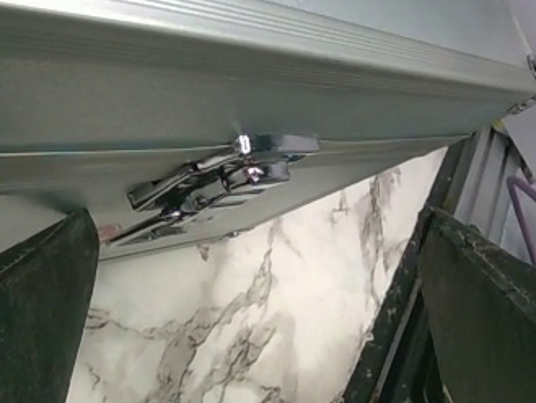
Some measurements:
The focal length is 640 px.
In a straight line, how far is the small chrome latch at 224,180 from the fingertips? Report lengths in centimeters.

Roughly 1.9 centimeters.

